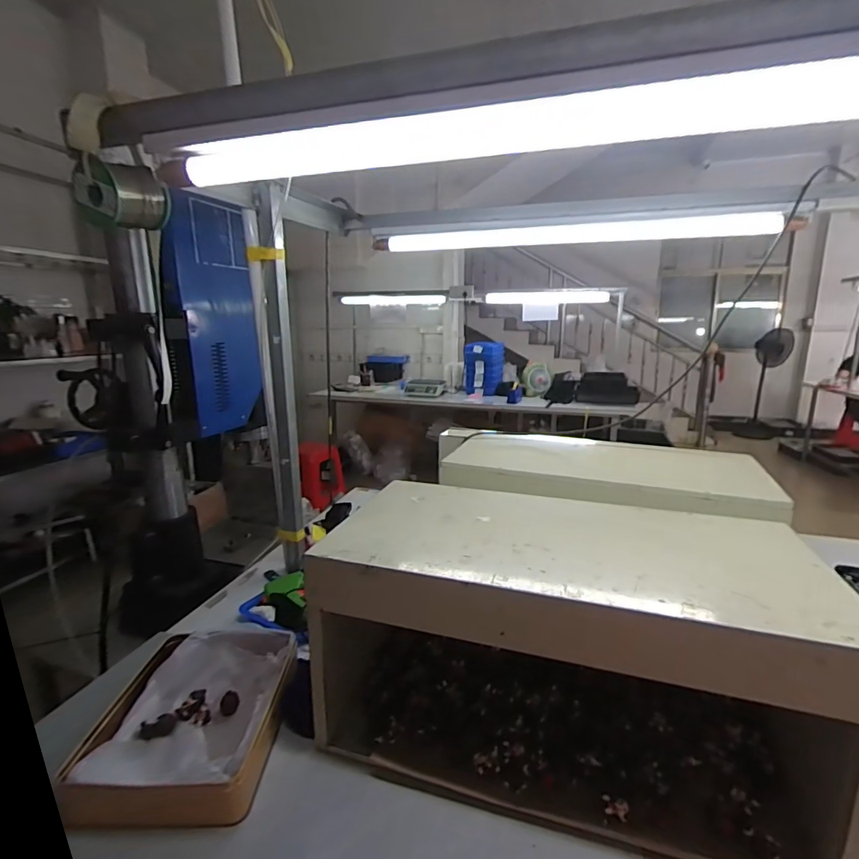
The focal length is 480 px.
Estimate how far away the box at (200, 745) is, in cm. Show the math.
Endpoints: (58, 771), (264, 771)
Actual span ≈ 27.1 cm
Apparent span = 264 − 58 = 206 px
Distance = focal length × actual span / apparent span = 480 × 27.1 / 206 = 63.1 cm
